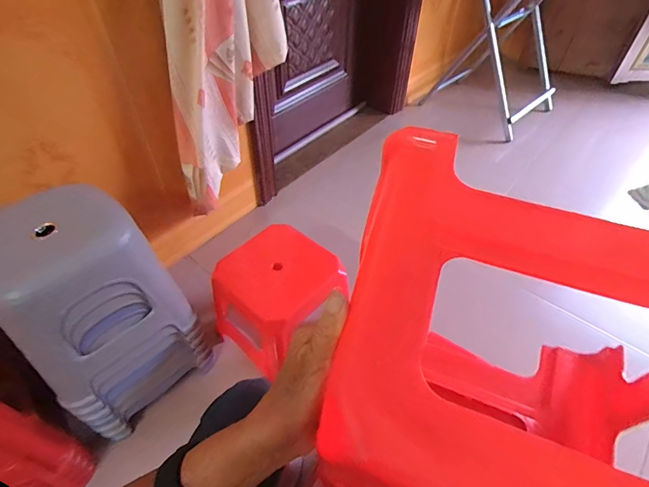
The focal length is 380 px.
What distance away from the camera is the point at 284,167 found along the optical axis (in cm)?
160.6

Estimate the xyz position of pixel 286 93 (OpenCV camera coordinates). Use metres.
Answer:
(-0.154, -0.601, 1.504)

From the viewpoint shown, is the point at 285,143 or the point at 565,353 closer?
the point at 565,353

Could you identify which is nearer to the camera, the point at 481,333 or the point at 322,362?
the point at 322,362

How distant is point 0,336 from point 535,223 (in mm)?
874

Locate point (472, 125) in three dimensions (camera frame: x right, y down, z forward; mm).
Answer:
(851, -682, 2228)

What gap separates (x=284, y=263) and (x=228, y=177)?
0.38 metres

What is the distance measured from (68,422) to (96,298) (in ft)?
1.29

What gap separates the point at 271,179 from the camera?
1.41 metres

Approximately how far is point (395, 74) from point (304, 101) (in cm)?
46.3

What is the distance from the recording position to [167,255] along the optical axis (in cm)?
114.8

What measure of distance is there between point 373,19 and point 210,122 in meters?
1.04

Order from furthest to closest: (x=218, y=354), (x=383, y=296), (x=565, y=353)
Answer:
(x=218, y=354) > (x=565, y=353) > (x=383, y=296)

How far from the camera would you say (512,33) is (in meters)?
1.87

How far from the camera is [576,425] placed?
0.45 m

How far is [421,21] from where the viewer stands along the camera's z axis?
1.68 m

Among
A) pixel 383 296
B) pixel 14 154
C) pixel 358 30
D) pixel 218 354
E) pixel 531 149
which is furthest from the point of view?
pixel 531 149

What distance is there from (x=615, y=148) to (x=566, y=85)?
0.41 m

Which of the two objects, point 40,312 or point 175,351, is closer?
point 40,312

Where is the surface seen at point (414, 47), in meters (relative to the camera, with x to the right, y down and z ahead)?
(0.409, -0.896, 1.744)

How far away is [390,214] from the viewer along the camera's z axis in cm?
31.8

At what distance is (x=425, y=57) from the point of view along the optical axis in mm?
1859

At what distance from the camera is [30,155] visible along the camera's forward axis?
719 millimetres
